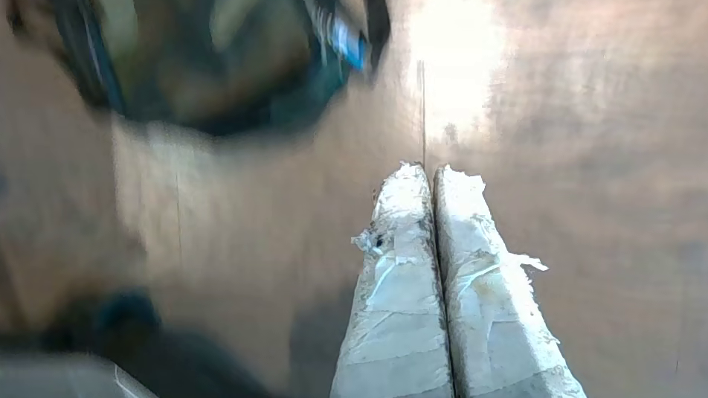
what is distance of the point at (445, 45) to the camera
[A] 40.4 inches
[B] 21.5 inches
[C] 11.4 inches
[B]
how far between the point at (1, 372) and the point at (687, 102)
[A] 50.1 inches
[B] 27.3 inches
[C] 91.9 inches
[B]
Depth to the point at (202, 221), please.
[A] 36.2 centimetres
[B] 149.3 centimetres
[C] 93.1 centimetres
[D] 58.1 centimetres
[D]
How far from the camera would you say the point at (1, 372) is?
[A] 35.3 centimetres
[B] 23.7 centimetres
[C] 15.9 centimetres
[A]
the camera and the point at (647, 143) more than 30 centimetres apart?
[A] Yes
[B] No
[A]
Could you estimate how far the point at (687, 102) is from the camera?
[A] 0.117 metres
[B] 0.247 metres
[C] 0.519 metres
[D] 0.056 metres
[C]
